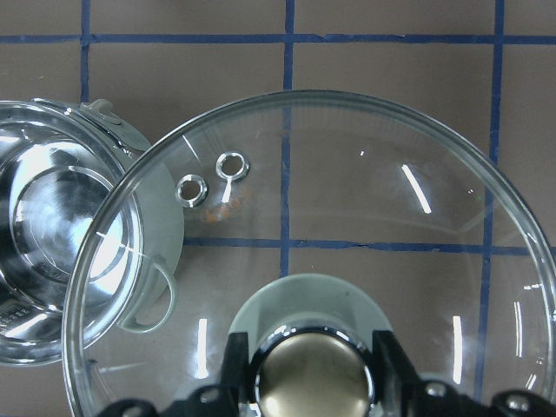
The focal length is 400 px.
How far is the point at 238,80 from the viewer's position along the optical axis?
0.47 metres

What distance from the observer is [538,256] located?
194 millimetres

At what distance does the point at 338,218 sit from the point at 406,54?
0.662 ft

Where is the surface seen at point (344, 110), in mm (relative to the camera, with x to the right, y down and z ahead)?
(32, -49, 209)

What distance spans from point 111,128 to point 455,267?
401 mm

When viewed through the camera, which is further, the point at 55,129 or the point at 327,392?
the point at 55,129

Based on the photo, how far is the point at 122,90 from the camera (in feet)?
1.56

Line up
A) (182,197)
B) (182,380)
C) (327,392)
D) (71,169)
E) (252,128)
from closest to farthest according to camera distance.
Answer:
(327,392), (252,128), (182,197), (182,380), (71,169)

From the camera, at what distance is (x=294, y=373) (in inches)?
5.35

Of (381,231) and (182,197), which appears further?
(381,231)

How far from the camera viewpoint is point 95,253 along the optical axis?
203 mm

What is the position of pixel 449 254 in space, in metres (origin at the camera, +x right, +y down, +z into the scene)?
(0.193, 0.056, 0.465)

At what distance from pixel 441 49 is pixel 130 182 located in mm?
393

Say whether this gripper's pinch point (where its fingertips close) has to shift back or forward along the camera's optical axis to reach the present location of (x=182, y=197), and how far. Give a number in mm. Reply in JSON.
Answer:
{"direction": "forward", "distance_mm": 202}

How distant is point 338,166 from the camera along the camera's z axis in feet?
1.46

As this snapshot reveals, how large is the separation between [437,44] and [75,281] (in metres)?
0.43

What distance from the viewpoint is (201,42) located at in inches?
18.40

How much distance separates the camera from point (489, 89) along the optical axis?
45.2 cm

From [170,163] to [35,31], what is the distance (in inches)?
15.90

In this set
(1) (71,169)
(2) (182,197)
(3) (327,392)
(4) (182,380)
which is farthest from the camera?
(1) (71,169)

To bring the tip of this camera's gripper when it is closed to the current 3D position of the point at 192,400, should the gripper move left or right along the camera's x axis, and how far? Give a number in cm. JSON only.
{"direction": "left", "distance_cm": 3.5}

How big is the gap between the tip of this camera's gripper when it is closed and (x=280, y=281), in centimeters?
3.2

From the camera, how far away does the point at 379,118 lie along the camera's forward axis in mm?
208

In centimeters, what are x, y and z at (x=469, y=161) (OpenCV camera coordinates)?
(9.3, -2.2, 20.1)

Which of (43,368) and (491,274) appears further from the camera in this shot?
(43,368)

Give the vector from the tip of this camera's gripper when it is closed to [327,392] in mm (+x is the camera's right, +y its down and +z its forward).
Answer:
(4, 2, -26)

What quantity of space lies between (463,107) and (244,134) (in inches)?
13.23
